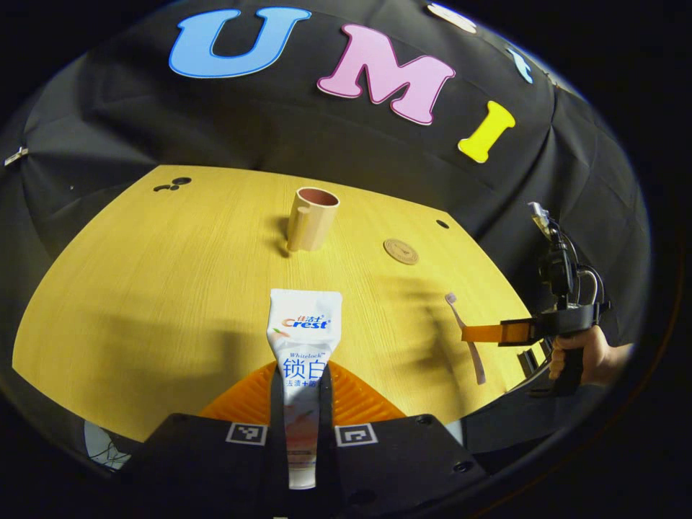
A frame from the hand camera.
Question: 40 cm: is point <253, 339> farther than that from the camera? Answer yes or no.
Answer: no

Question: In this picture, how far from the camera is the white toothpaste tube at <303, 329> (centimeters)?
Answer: 12.9

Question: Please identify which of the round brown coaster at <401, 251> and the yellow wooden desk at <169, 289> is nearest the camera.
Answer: yellow wooden desk

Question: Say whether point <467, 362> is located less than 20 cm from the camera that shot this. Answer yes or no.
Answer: no

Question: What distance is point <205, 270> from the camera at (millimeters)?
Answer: 292

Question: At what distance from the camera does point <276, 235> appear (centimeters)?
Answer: 41.3

